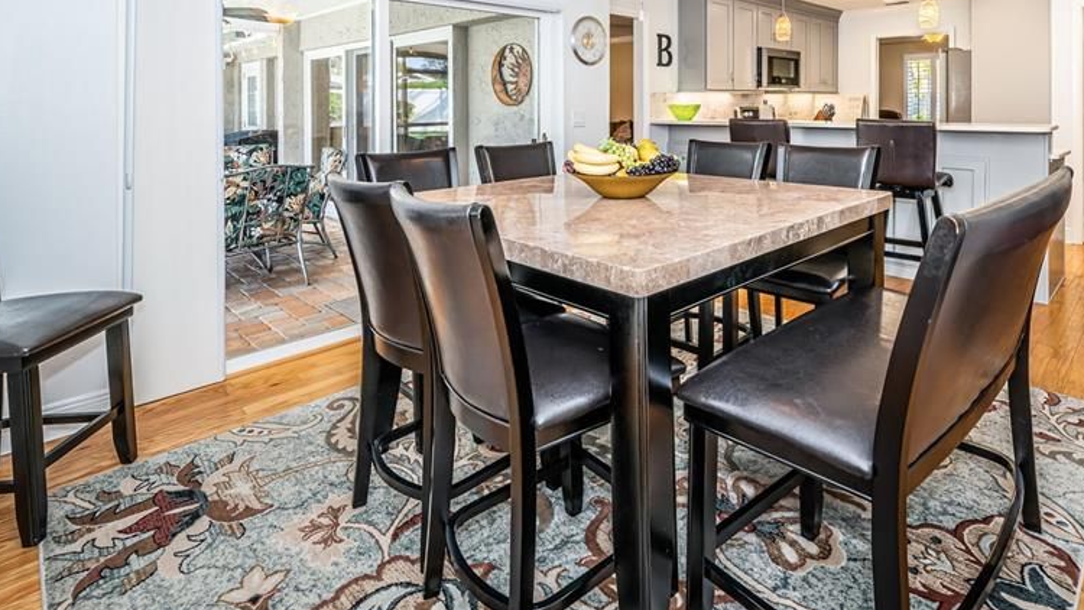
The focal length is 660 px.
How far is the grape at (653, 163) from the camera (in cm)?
190.4
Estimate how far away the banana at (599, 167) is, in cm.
189.0
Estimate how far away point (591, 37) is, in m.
4.637
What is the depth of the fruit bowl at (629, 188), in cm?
187.5
